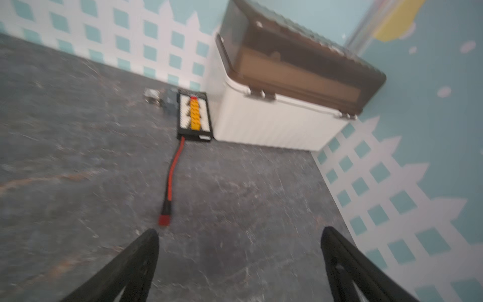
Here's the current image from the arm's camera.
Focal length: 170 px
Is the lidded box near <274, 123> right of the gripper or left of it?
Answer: right
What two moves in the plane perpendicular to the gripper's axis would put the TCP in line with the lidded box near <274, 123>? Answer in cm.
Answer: right 7.3 cm and down 2.6 cm
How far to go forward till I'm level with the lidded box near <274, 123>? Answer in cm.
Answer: 26.5 cm
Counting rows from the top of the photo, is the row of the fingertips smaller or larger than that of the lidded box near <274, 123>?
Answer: larger
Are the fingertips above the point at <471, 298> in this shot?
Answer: yes
